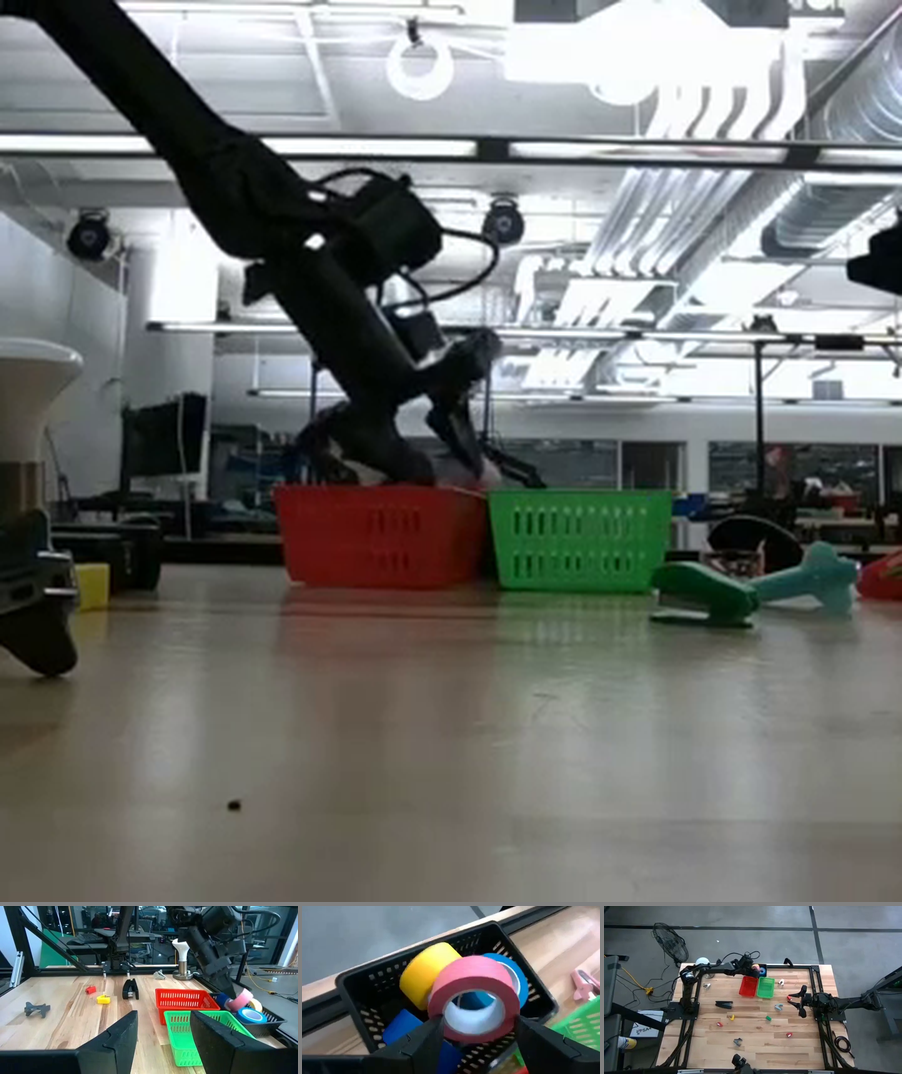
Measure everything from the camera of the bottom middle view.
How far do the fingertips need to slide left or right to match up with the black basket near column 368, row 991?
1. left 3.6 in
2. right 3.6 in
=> 1. left 3.6 in
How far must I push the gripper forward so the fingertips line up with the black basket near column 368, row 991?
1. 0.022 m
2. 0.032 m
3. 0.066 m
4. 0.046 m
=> 2. 0.032 m
